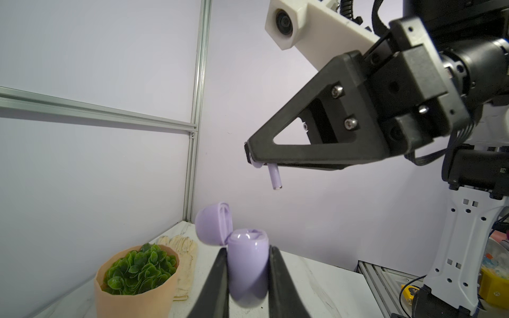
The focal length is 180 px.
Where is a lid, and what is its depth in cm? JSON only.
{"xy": [213, 221], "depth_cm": 8.9}
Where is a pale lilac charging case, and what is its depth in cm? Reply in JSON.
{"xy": [246, 242], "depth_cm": 8.2}
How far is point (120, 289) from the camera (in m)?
0.315
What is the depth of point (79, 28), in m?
0.369
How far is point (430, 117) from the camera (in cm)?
9.3
